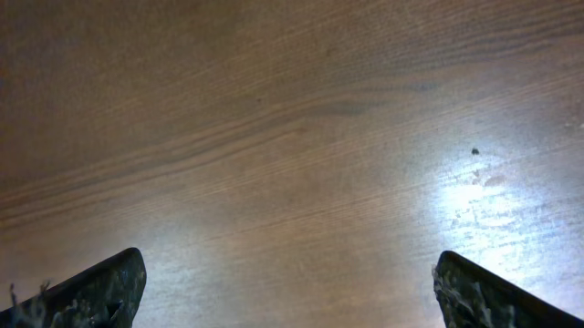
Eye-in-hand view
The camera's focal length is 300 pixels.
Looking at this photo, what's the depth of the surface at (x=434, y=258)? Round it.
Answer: about 26 cm
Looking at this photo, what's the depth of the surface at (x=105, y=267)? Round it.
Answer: about 8 cm
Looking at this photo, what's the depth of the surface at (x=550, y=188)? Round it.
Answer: about 23 cm
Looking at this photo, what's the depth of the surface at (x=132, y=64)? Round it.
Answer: about 23 cm
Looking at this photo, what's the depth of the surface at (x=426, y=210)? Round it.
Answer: about 25 cm
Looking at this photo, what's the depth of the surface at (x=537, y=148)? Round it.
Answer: about 22 cm
